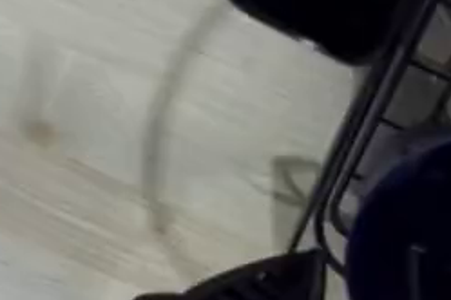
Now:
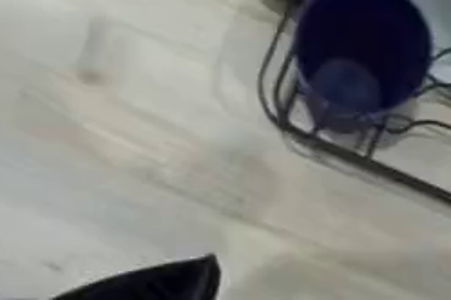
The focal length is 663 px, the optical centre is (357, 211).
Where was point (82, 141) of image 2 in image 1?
[36, 227]
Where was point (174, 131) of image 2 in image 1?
[169, 212]
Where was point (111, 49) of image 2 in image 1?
[65, 87]
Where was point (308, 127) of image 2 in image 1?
hidden
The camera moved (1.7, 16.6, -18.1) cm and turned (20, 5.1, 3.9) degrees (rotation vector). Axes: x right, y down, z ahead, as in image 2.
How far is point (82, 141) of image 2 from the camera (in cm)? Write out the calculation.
In image 1: (36, 227)
Lens distortion: small
Without the rotation = (36, 227) rotated by (-20, -5.1, -3.9) degrees = (-61, 506)
Shift in y = 506 - 141 = 365 px
Pixels from centre = 506 - 211 = 295 px
Depth = (focal length · move down - pixels from centre · move ahead) / shift = (663 · 16.6 - 295 · (-18.1)) / 365 = (11005.8 - (-5339.5)) / 365 = 16345.3 / 365 = 44.8 cm
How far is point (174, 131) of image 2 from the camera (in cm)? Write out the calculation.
In image 1: (169, 212)
Lens distortion: small
Without the rotation = (169, 212) rotated by (-20, -5.1, -3.9) degrees = (96, 474)
Shift in y = 474 - 131 = 343 px
Pixels from centre = 474 - 211 = 263 px
Depth = (focal length · move down - pixels from centre · move ahead) / shift = (663 · 16.6 - 263 · (-18.1)) / 343 = (11005.8 - (-4760.3)) / 343 = 15766.1 / 343 = 46.0 cm
